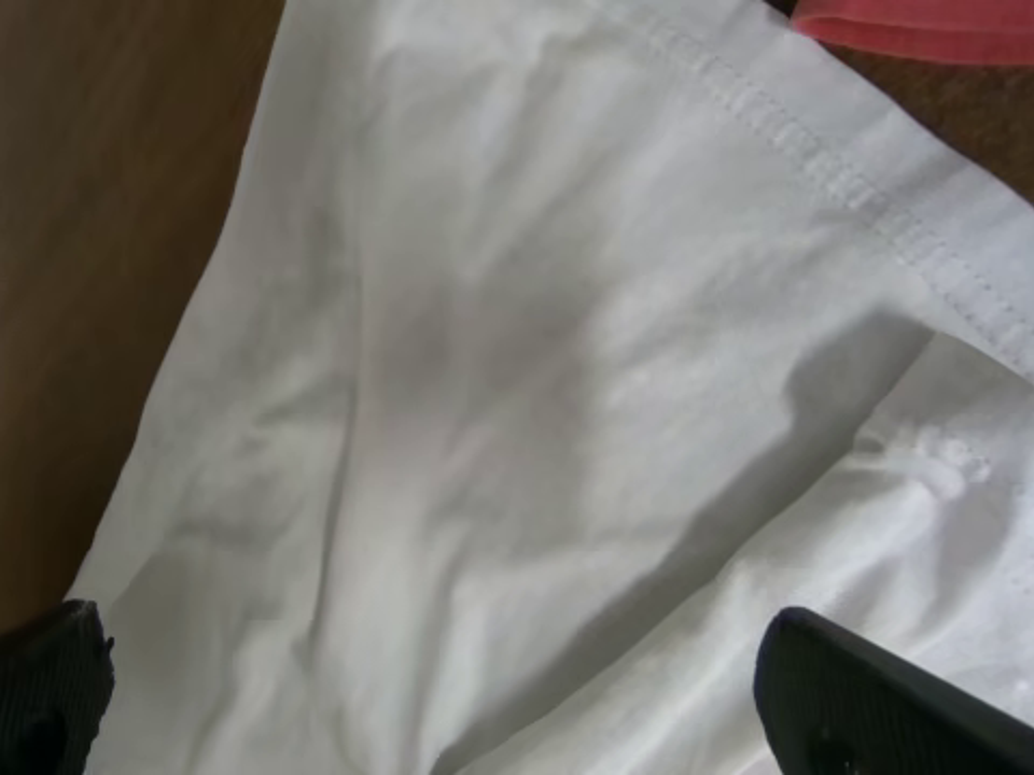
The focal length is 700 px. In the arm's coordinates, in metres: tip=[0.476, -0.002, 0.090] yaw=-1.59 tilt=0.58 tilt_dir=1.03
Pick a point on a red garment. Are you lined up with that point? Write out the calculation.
Red garment: at (1002, 41)
Spot straight below the gripper: (625, 473)
Offset right in the picture ≈ 0.067 m
Offset up in the picture ≈ 0.093 m
Picture right, in the arm's axes = (cos(yaw), sin(yaw)) = (cos(-1.59), sin(-1.59)) = (-0.019, -1.000)
Picture up, in the arm's axes = (-sin(yaw), cos(yaw)) = (1.000, -0.019)
Move = offset right × picture right + offset up × picture up = 0.067 × (-0.019, -1.000) + 0.093 × (1.000, -0.019) = (0.092, -0.069) m
New position = tip + move = (0.476, -0.002) + (0.092, -0.069) = (0.568, -0.071) m
Length of the move = √(0.092² + (-0.069)²) = 0.115 m
Lined up (within 0.02 m)? 0.115 ≥ 0.02, so no
